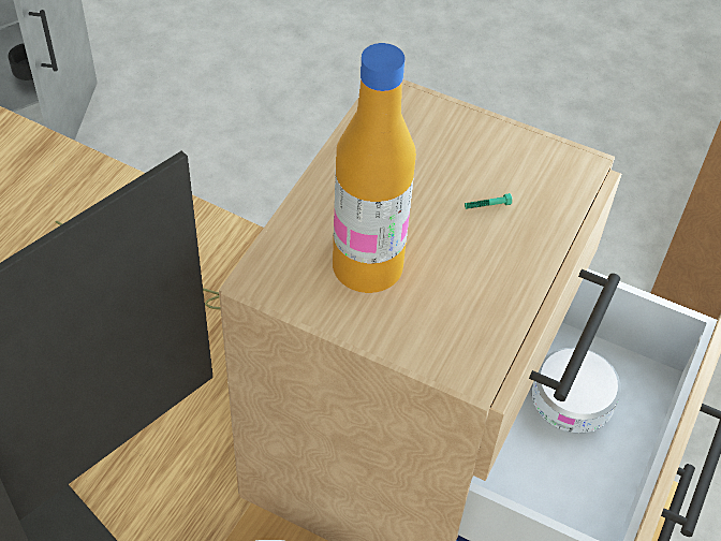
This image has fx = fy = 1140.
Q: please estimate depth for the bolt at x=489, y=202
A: About 100.6 centimetres
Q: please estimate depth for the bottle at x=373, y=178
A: About 83.8 centimetres
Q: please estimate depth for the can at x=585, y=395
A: About 113.8 centimetres
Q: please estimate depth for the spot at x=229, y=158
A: About 282.8 centimetres
